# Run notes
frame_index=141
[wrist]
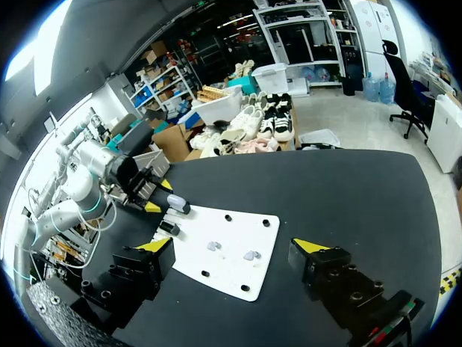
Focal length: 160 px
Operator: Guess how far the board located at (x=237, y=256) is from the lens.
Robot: 24.9 cm or so.
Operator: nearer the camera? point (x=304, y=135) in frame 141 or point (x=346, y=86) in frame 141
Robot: Point (x=304, y=135) in frame 141, it seems.
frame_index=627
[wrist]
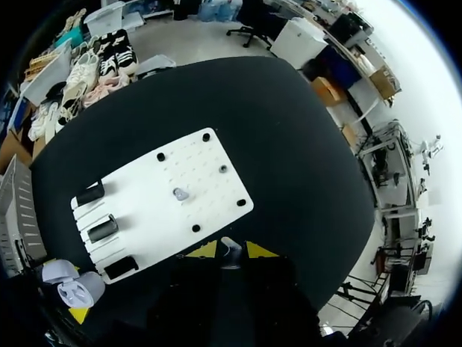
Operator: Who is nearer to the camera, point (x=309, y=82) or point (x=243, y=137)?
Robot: point (x=243, y=137)
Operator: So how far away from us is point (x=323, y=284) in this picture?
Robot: Looks like 26.1 cm.
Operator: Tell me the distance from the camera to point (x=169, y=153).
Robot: Point (x=169, y=153) sits about 23.8 cm away.
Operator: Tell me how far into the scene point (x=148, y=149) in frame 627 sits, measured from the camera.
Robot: The depth is 23.8 cm.
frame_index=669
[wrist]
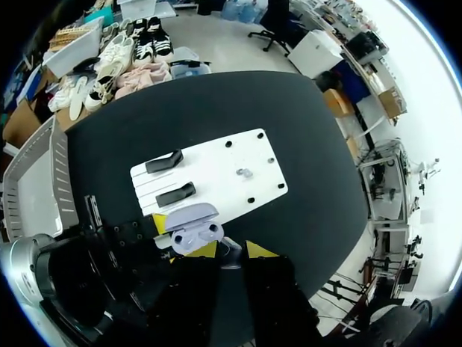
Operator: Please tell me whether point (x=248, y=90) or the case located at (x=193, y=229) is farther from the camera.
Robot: Point (x=248, y=90).
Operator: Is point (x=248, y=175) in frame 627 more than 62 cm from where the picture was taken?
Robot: no
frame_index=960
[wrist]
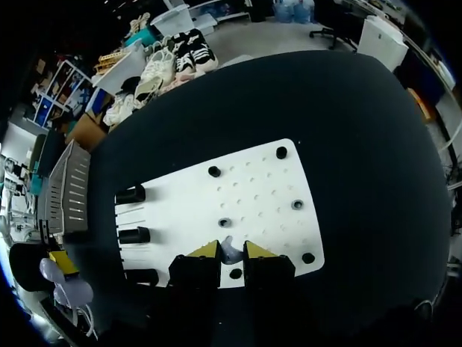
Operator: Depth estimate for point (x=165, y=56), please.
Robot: Around 64.9 cm.
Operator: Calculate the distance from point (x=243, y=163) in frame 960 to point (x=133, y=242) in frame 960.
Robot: Somewhere around 18.2 cm.
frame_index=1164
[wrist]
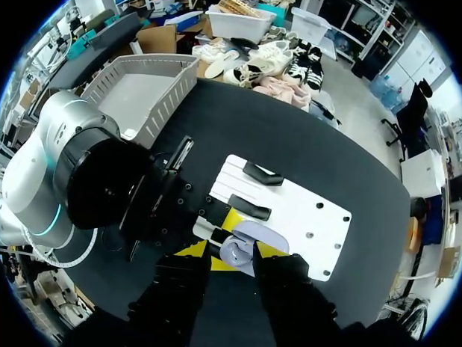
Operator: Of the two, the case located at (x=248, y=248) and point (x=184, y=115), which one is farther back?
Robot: The farther one is point (x=184, y=115).
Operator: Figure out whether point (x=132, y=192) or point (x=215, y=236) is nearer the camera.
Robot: Point (x=132, y=192) is nearer.
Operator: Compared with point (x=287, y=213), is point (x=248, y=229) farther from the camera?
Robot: no
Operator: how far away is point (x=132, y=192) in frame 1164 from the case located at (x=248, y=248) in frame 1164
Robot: Approximately 10.8 cm.
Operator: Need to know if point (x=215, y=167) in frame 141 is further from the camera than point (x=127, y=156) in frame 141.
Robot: yes
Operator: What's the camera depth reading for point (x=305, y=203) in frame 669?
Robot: Its depth is about 36.5 cm.
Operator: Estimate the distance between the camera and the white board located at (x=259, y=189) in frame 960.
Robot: It's about 17.2 cm away.
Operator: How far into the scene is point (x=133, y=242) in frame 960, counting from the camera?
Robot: Around 17.0 cm.
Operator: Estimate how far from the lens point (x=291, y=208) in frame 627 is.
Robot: About 28.1 cm.
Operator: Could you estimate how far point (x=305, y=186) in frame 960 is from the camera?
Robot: About 16.1 cm.
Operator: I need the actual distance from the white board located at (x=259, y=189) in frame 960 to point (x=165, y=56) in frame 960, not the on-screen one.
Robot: Around 92.0 cm, point to point.
